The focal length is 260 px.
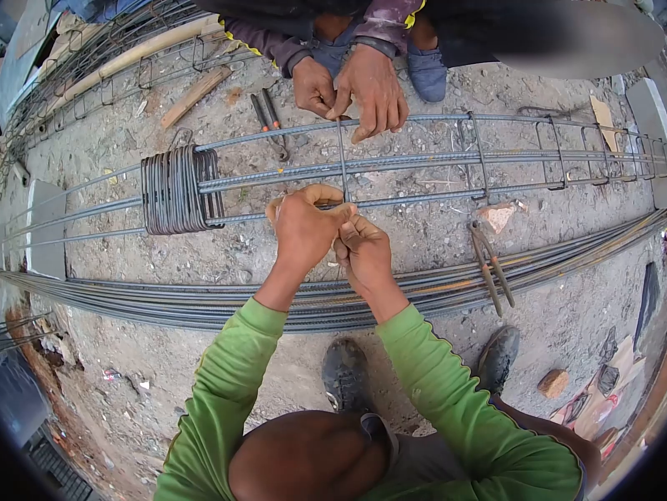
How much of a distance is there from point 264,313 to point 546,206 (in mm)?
710

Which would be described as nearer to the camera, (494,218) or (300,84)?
(300,84)

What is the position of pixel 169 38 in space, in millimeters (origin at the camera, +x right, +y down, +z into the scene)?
(-552, -660, 483)

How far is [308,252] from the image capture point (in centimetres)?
29.9

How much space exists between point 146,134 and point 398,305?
2.711 feet

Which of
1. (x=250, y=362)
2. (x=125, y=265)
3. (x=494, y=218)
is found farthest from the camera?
(x=125, y=265)

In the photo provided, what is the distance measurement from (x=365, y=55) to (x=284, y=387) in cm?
68.0

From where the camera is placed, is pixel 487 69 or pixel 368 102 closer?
pixel 368 102

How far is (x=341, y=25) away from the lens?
1.315 feet

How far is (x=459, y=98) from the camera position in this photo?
524 millimetres

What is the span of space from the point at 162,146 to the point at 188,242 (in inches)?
12.11

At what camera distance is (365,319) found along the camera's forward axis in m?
0.528

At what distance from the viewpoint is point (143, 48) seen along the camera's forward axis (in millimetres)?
477

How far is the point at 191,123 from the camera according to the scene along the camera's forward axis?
0.576m

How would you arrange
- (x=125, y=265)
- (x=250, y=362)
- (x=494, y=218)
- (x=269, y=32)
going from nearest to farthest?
1. (x=250, y=362)
2. (x=269, y=32)
3. (x=494, y=218)
4. (x=125, y=265)

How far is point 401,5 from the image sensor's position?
223mm

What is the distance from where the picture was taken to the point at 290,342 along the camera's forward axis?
0.563 meters

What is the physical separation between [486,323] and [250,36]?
81.0cm

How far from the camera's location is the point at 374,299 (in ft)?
1.196

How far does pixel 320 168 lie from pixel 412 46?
1.359 ft

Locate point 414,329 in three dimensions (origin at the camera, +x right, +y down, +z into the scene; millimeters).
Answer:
(117, 119, 349)

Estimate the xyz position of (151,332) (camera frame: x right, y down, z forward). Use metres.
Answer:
(-0.533, 0.268, 0.595)
